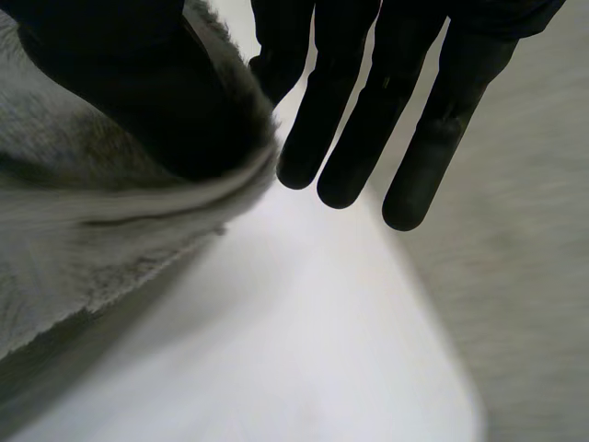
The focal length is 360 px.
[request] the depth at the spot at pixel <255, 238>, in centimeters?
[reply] It's 35.4 cm away.
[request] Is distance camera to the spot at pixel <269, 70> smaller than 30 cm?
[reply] yes
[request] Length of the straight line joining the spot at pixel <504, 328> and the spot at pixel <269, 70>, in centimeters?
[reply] That's roughly 59.9 cm.
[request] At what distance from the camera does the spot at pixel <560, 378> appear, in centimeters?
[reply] Depth: 53.5 cm.
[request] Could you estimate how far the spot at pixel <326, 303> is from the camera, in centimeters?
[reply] Approximately 39.0 cm.
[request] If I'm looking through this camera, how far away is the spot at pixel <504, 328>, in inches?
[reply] Depth: 22.3 in.
